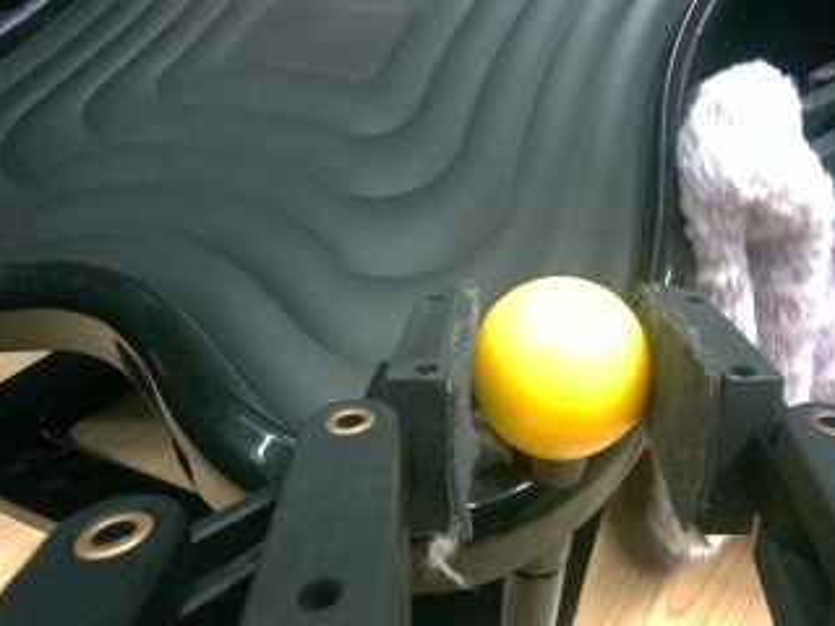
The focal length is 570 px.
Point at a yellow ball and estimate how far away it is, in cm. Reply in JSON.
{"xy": [562, 369], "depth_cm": 8.9}
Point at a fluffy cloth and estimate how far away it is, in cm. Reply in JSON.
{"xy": [784, 277], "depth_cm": 15.4}
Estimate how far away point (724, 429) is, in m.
0.072
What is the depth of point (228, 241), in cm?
16.5
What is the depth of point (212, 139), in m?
0.197
